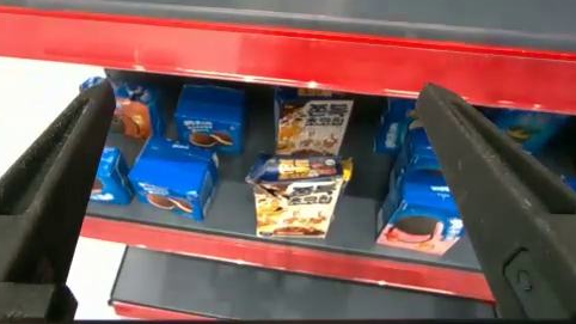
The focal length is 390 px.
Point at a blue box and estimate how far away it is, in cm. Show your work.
Location: (209, 116)
Opposite edges: (175, 115), (243, 121)
Span in the image = √((243 − 175)² + (121 − 115)²) = 68 px
Actual span ≈ 10.3 cm
Distance = focal length × actual span ÷ span in the image = 390 × 10.3 ÷ 68 = 59.1 cm
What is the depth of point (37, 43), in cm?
27.1
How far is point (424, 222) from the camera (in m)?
0.481
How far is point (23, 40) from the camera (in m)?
0.271
